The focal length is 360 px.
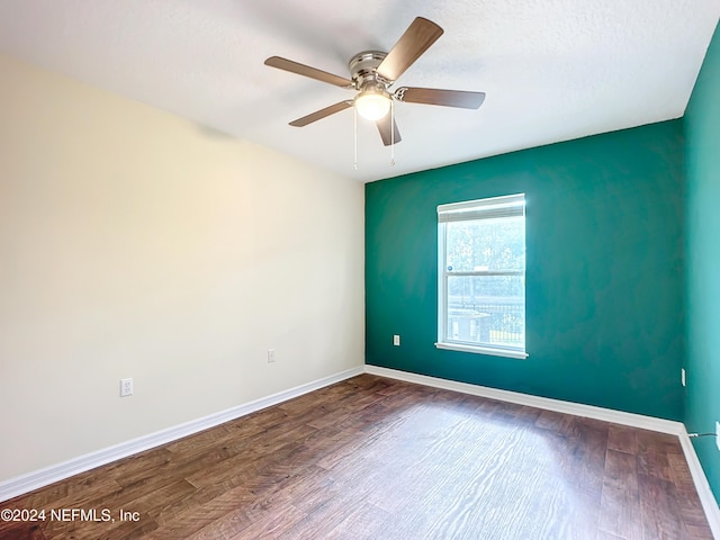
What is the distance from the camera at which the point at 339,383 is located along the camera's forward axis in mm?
4039

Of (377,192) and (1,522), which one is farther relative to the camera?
(377,192)

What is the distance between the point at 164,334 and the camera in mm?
2645

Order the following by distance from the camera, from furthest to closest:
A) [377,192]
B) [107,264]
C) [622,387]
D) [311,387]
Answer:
[377,192] → [311,387] → [622,387] → [107,264]

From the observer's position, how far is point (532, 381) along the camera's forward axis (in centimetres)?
333

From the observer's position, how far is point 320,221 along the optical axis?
12.9 feet

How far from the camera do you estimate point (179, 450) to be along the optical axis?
2.49 meters

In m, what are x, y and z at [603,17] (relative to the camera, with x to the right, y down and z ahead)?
(1.14, -1.18, 1.68)

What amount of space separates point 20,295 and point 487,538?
276cm

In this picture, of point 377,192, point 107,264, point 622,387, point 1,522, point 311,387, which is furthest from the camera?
point 377,192

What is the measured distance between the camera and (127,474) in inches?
86.2

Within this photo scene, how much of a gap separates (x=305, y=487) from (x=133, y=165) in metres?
2.37

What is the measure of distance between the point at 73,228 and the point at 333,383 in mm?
2785

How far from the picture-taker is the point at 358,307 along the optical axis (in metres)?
4.45

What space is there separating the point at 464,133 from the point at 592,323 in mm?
1946

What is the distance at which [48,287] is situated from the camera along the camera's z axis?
2.12 meters

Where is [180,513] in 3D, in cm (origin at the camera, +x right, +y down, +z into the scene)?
(-91, 124, 182)

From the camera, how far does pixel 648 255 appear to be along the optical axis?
9.25 feet

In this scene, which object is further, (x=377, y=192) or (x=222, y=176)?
(x=377, y=192)

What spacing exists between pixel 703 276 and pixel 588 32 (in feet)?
4.91

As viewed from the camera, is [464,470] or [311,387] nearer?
[464,470]

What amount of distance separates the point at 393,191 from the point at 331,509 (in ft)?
10.9

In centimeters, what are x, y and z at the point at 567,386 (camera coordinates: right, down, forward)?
(183, 103, 316)
